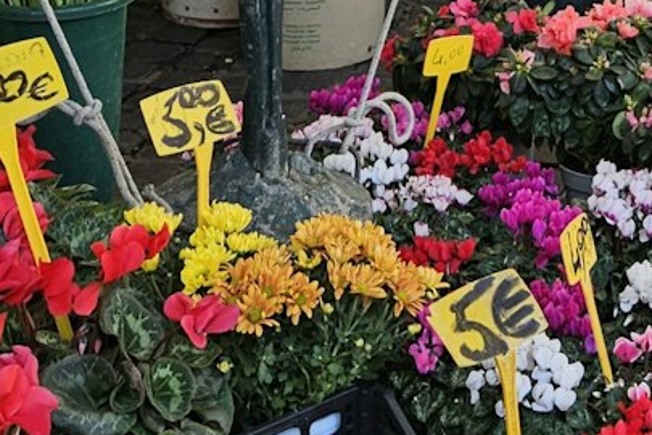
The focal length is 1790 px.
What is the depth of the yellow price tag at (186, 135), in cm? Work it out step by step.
Endpoints: (141, 100), (207, 216)
Physical size ≈ 18.5 cm
Size in pixels = √((207 − 141)² + (216 − 100)²) = 133 px
Distance from the camera = focal length × physical size / size in pixels = 1790 × 18.5 / 133 = 249.0 cm
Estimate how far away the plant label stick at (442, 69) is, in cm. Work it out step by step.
Endpoints: (458, 34), (426, 145)
Physical size ≈ 19.0 cm
Size in pixels = √((458 − 426)² + (145 − 34)²) = 116 px
Distance from the camera = focal length × physical size / size in pixels = 1790 × 19.0 / 116 = 293.2 cm
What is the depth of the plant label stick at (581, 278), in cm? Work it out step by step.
Endpoints: (578, 213), (606, 385)
Physical size ≈ 22.6 cm
Size in pixels = √((606 − 578)² + (385 − 213)²) = 174 px
Distance from the camera = focal length × physical size / size in pixels = 1790 × 22.6 / 174 = 232.5 cm
